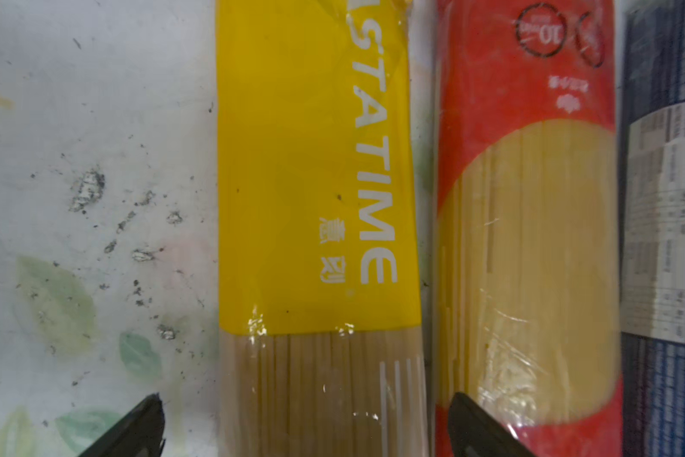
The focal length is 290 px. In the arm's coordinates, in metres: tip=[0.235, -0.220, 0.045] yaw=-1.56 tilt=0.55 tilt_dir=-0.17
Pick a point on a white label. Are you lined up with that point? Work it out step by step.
White label: pixel (645, 315)
Spot straight below the gripper: (308, 406)
Gap right in the picture ≈ 0.155 m
Gap up in the picture ≈ 0.024 m
Picture right, in the arm's axes = (cos(yaw), sin(yaw)) = (cos(-1.56), sin(-1.56)) = (0.011, -1.000)
Picture up, in the arm's axes = (-sin(yaw), cos(yaw)) = (1.000, 0.011)
Move = gap right × picture right + gap up × picture up = 0.155 × (0.011, -1.000) + 0.024 × (1.000, 0.011) = (0.026, -0.155) m
Target = tip + move = (0.235, -0.220) + (0.026, -0.155) = (0.261, -0.375) m
Length of the move = √(0.026² + (-0.155)²) = 0.157 m
Lined up (within 0.02 m)? 0.157 ≥ 0.02, so no
